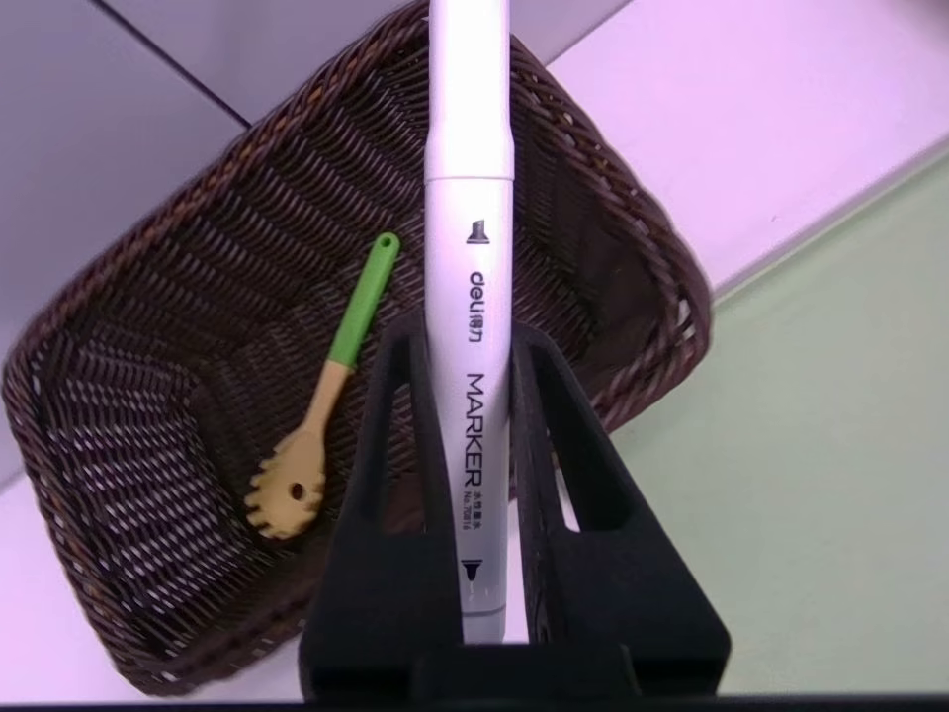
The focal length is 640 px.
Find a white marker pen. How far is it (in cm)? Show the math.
Position in the image: (471, 130)
Opposite edges: (425, 320), (511, 321)
Apparent size = sqrt((511 - 425)^2 + (321 - 320)^2) = 86 px
True size: about 1.7 cm
Distance = focal length * true size / apparent size = 640 * 1.7 / 86 = 12.7 cm
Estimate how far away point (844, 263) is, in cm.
29.4
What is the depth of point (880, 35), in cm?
30.9
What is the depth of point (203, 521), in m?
0.36
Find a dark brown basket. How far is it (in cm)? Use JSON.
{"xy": [163, 367], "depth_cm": 38.3}
